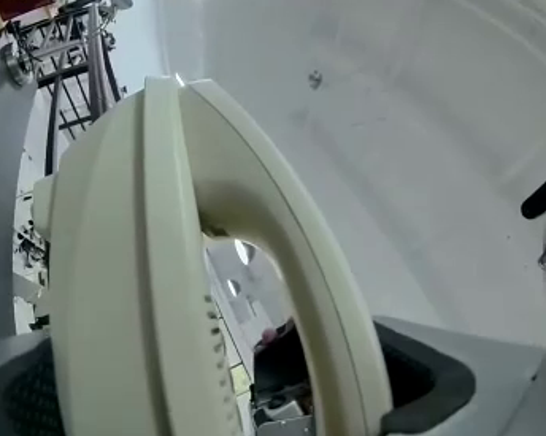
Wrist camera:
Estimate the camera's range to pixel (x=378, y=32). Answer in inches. 82 inches
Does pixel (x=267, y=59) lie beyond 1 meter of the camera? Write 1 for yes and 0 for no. 1
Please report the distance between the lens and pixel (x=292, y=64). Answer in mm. 3097 millimeters
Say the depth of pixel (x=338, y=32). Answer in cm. 243 centimeters
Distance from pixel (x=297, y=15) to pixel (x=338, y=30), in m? 0.57 meters
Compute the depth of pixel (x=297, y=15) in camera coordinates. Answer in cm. 248 centimeters
